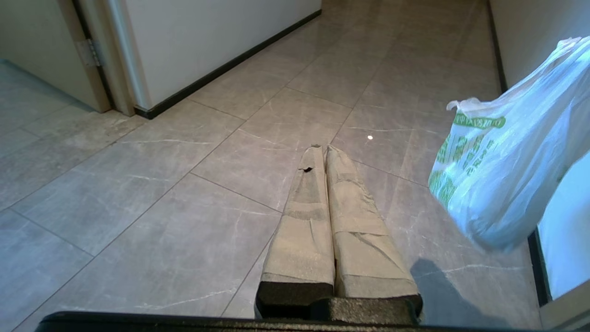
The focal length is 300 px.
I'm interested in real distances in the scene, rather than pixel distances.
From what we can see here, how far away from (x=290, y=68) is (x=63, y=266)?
4.936 ft

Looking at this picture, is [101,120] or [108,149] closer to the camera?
[108,149]

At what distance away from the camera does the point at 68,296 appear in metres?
0.758

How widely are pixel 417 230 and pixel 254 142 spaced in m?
0.729

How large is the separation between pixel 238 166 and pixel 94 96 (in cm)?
69.2

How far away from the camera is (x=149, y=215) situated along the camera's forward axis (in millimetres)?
962

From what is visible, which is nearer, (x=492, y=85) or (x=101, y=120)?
(x=101, y=120)

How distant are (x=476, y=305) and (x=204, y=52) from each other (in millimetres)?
1526

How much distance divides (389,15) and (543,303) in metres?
2.869

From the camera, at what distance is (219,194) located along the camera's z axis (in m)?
1.059

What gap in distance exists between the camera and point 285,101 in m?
1.563

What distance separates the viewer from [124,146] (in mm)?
1181

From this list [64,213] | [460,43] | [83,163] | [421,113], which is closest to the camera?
[64,213]

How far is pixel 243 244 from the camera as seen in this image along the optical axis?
923 mm

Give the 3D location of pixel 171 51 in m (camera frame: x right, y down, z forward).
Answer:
(-0.536, -0.522, 1.304)

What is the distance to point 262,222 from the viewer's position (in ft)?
3.256

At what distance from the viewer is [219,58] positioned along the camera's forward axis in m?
1.632

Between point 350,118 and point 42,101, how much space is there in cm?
141.9

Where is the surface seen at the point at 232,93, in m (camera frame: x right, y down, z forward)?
(-0.324, -0.408, 1.566)

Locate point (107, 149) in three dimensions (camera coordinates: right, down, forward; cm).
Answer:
(-72.4, -8.5, 115.7)

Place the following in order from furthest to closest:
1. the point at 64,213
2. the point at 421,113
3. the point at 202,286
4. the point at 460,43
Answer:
1. the point at 460,43
2. the point at 421,113
3. the point at 64,213
4. the point at 202,286

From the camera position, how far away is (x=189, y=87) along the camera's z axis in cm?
149.6
